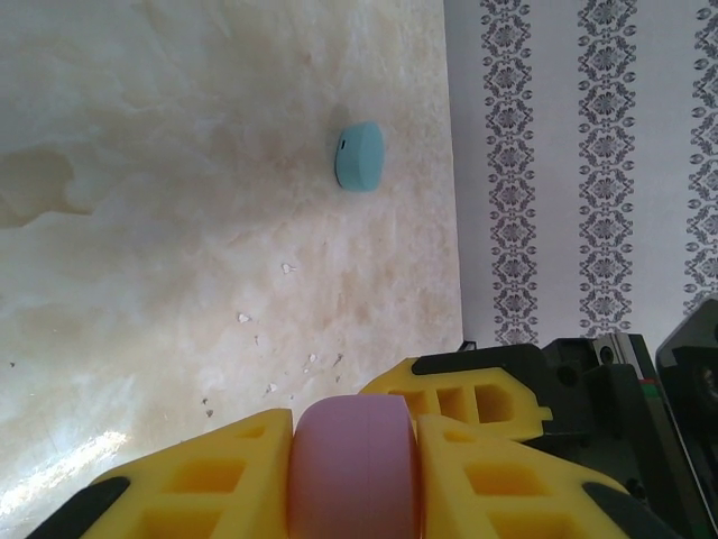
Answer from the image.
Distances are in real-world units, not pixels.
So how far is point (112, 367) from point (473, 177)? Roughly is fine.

647mm

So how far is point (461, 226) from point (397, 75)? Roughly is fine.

337mm

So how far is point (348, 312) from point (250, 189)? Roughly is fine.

149mm

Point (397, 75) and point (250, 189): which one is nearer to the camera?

Point (250, 189)

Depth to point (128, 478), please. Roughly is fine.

65mm

